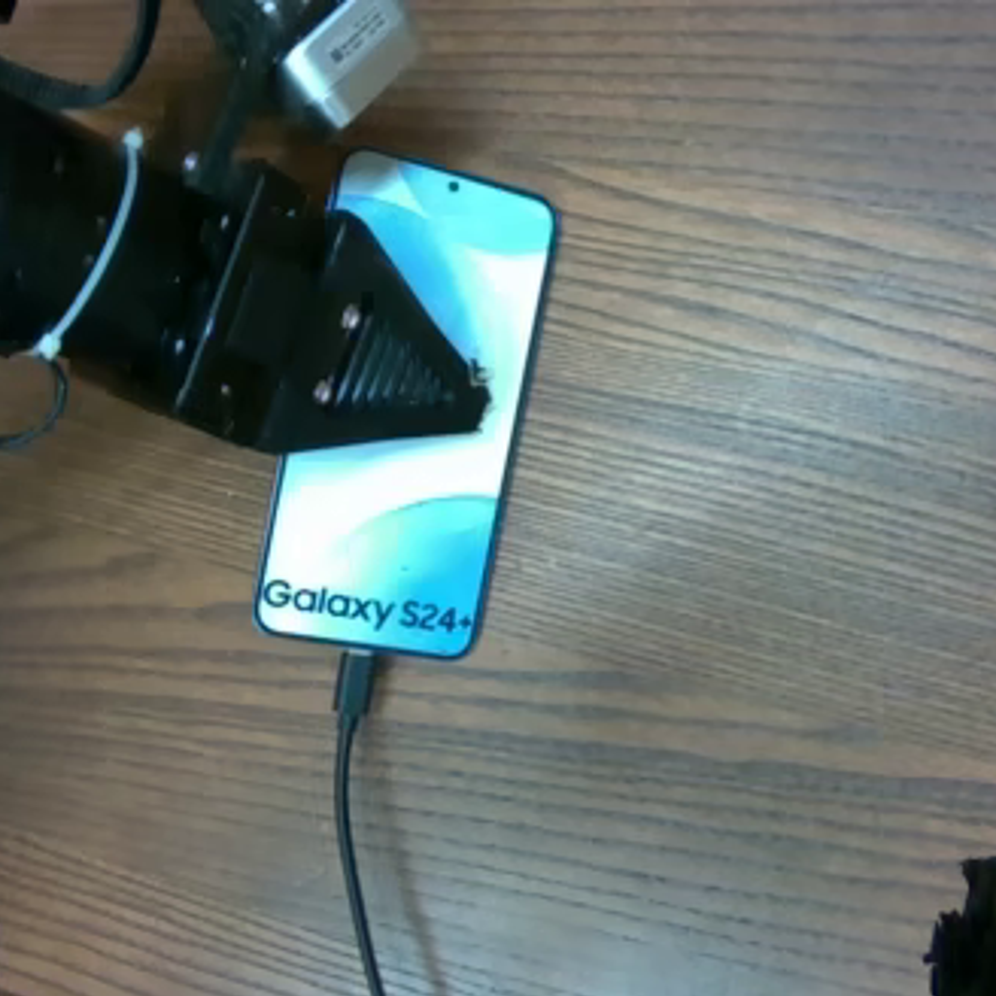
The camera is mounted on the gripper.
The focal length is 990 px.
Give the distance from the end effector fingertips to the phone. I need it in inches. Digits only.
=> 9.6
